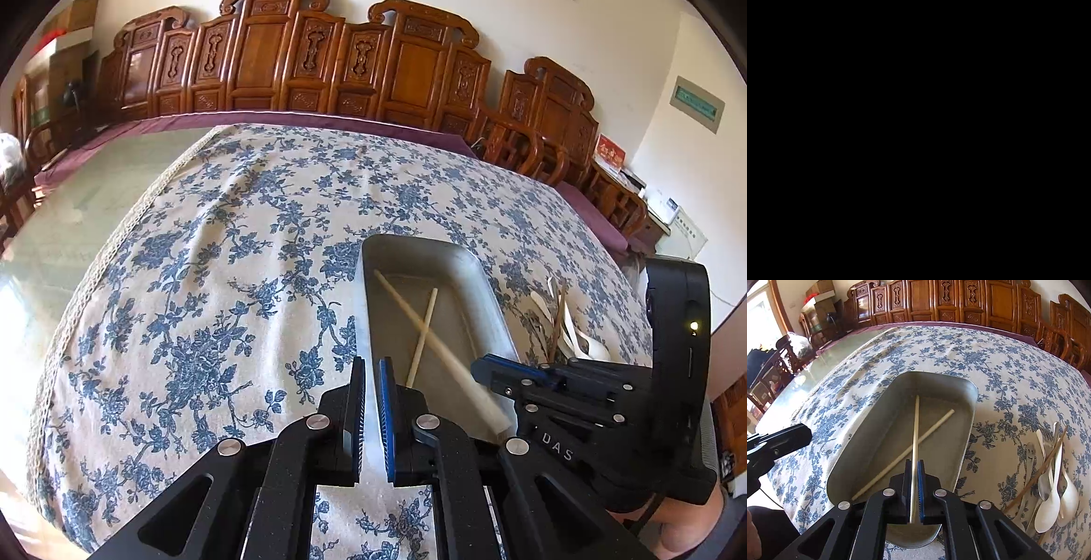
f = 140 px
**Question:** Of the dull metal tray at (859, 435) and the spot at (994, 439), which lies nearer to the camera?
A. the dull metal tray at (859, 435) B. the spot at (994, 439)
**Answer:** A

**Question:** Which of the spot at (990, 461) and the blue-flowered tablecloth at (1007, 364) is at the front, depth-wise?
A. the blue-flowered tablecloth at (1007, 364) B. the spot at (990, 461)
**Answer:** B

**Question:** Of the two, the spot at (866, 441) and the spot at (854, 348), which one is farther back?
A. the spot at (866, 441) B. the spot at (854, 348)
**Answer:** B

